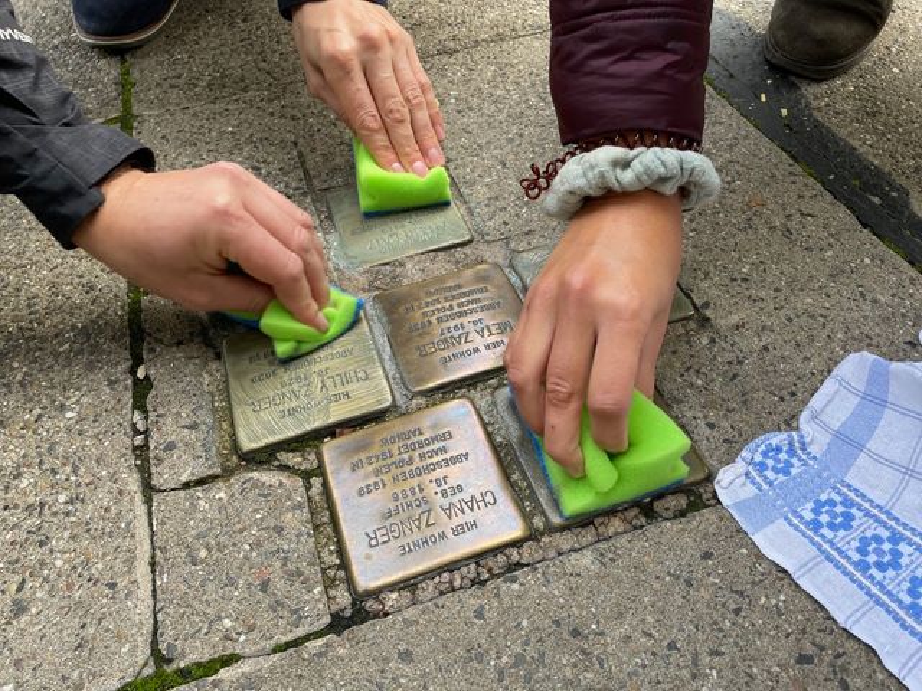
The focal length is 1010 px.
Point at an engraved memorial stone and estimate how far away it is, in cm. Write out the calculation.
Pixel: (538, 470)
Edges: (515, 449), (705, 478)
Span in the image = √((705 − 515)² + (478 − 449)²) = 192 px
Real span ≈ 10.8 cm
Distance from the camera = focal length × real span / span in the image = 1010 × 10.8 / 192 = 56.8 cm
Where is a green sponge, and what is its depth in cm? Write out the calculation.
Pixel: (624, 467)
Edges: (553, 495), (685, 434)
Span in the image = √((685 − 553)² + (495 − 434)²) = 145 px
Real span ≈ 7.6 cm
Distance from the camera = focal length × real span / span in the image = 1010 × 7.6 / 145 = 52.9 cm
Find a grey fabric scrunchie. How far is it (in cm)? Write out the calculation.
Pixel: (631, 177)
Edges: (551, 184), (715, 170)
Span in the image = √((715 − 551)² + (184 − 170)²) = 165 px
Real span ≈ 8.8 cm
Distance from the camera = focal length × real span / span in the image = 1010 × 8.8 / 165 = 53.9 cm
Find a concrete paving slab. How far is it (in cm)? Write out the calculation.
Pixel: (235, 567)
Edges: (206, 658), (267, 472)
Span in the image = √((267 − 206)² + (658 − 472)²) = 196 px
Real span ≈ 10.4 cm
Distance from the camera = focal length × real span / span in the image = 1010 × 10.4 / 196 = 53.6 cm
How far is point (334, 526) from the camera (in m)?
0.55
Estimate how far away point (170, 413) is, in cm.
60.5
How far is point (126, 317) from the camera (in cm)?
65.8
